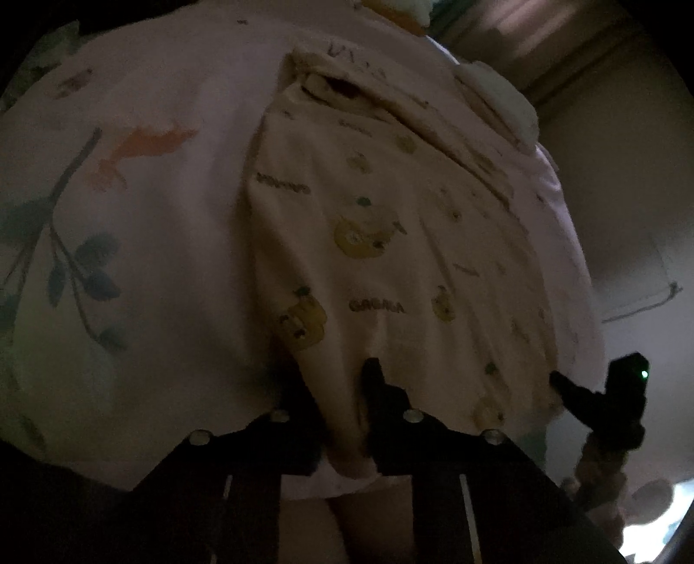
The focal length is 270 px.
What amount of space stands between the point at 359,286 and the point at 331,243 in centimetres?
2.7

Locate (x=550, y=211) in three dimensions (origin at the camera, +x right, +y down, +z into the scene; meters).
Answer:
(0.552, -0.224, 0.526)

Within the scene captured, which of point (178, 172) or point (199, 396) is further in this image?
point (178, 172)

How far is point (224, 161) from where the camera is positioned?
127 mm

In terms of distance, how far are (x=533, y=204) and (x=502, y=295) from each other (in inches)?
15.56

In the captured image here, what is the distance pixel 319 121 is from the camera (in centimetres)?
17.6

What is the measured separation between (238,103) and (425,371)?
0.717ft

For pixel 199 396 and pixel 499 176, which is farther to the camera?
pixel 499 176

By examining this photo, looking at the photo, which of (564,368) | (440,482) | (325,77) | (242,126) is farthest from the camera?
(564,368)

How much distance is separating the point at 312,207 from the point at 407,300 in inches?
2.88

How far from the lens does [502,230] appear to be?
25.8cm

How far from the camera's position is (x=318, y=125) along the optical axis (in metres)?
0.173

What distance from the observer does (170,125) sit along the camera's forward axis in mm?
116

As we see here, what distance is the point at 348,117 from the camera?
0.194 meters

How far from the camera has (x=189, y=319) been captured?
0.313 feet

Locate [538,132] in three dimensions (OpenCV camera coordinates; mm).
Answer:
(517, -432, 465)

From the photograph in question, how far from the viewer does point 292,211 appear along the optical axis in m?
0.131

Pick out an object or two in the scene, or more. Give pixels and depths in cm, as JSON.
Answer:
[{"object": "pale floral bedsheet", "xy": [143, 260], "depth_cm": 9.2}, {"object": "cream bear-print garment", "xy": [391, 260], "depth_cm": 15.2}]
